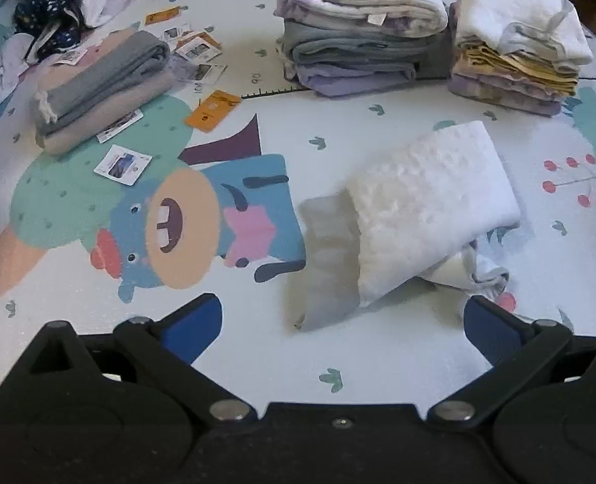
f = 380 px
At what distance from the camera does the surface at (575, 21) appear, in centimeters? 39.7 cm
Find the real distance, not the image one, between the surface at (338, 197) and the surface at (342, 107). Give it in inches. 6.8 in
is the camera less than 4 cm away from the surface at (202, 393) No
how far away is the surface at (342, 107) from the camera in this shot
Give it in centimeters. 54.7 cm
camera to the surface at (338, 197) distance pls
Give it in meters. 0.463 m
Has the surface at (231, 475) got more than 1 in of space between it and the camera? Yes
